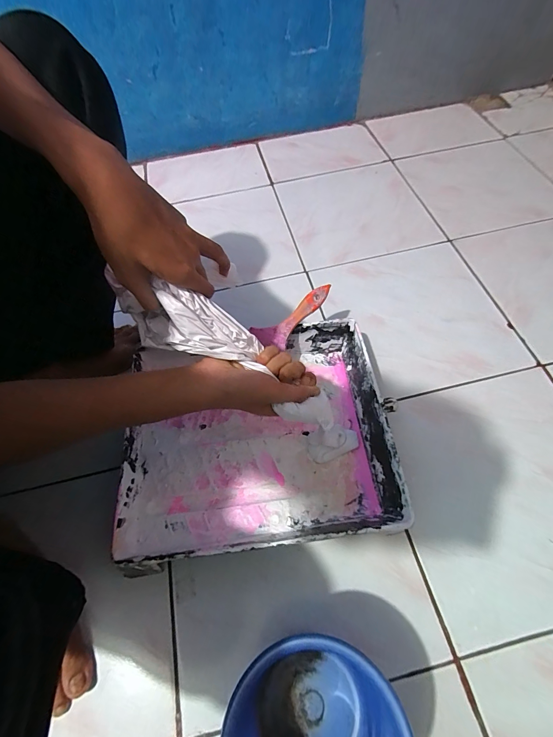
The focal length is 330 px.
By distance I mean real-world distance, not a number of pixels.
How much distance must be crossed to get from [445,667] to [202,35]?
111.6cm

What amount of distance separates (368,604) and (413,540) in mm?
93

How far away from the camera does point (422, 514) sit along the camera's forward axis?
42.8 cm

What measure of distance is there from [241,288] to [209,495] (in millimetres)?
381

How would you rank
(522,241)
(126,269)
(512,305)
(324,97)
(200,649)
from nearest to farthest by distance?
(126,269)
(200,649)
(512,305)
(522,241)
(324,97)

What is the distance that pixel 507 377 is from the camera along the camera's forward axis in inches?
20.10

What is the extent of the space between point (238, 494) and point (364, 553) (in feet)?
0.57

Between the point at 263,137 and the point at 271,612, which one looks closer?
the point at 271,612

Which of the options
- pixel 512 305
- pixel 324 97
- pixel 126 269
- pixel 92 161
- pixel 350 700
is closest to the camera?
pixel 92 161

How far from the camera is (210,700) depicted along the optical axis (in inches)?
13.86

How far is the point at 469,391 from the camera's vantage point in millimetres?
503

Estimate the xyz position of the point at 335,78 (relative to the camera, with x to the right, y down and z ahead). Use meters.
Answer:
(0.144, -0.708, 0.799)

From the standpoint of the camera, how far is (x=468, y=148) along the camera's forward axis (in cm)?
81.3

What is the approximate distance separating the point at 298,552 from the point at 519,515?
0.29 metres

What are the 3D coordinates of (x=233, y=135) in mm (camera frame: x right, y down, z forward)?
(-111, -602, 845)

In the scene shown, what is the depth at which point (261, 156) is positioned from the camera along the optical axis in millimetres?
847

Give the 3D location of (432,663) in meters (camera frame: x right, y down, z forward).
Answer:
(0.168, 0.318, 0.354)

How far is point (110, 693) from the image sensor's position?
365mm

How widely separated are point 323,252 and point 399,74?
0.58 meters

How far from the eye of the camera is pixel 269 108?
2.686 feet

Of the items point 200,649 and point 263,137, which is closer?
point 200,649

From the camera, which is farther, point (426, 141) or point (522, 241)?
point (426, 141)

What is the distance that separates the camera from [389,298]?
606mm
